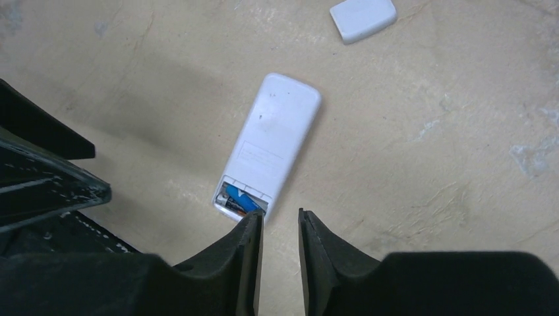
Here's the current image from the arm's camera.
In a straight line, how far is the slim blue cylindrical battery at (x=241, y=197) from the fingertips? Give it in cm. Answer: 10.7
